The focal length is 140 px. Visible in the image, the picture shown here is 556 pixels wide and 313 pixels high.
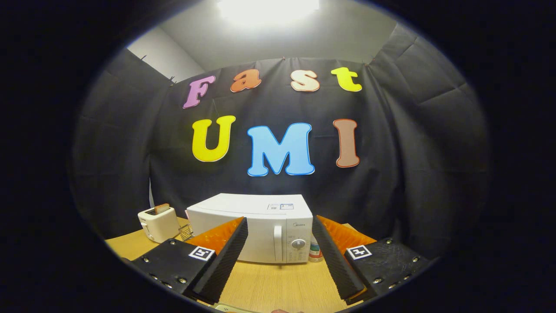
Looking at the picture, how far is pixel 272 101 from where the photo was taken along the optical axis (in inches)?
29.88

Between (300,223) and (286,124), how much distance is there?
57.6 cm

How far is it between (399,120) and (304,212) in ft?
2.572

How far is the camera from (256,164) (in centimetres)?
73.4

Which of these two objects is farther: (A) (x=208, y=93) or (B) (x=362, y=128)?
(A) (x=208, y=93)

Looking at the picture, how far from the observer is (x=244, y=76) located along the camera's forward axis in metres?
0.809

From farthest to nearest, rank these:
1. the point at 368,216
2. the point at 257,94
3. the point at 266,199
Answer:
the point at 257,94, the point at 368,216, the point at 266,199

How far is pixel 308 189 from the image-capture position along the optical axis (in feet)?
2.319

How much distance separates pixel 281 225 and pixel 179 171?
2.592 ft

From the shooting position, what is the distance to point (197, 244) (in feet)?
0.253

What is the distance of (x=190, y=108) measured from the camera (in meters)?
0.805

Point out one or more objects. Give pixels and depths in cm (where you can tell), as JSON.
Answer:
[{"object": "toaster", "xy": [158, 222]}, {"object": "microwave", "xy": [256, 228], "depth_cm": 34.5}]

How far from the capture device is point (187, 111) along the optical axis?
802 mm

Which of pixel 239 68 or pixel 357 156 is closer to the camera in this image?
pixel 357 156

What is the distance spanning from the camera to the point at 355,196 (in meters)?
0.687

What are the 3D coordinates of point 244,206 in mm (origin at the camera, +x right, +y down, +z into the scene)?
(-122, 166, 437)

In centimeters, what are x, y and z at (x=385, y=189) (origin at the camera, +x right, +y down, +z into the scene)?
(57.4, 17.6, 62.7)

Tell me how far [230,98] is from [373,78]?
101.4 cm
